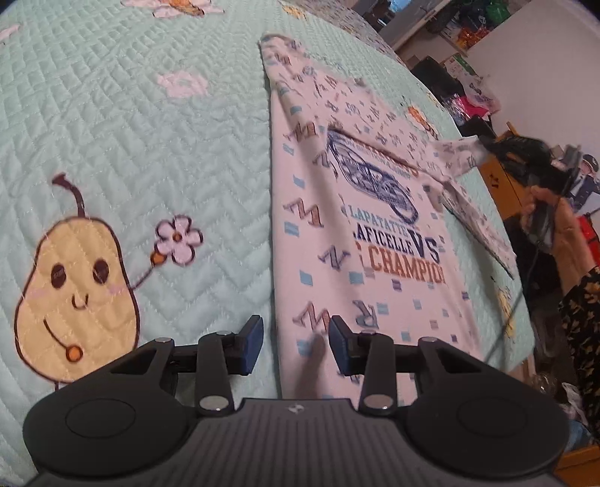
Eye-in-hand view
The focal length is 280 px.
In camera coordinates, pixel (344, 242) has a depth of 225 millimeters.
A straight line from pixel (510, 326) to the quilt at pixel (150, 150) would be 588 millimeters long.
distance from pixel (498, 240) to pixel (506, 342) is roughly 255 millimeters
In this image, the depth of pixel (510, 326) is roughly 392 millimeters.
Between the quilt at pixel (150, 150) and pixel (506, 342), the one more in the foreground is the quilt at pixel (150, 150).
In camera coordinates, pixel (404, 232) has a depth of 285 millimeters.
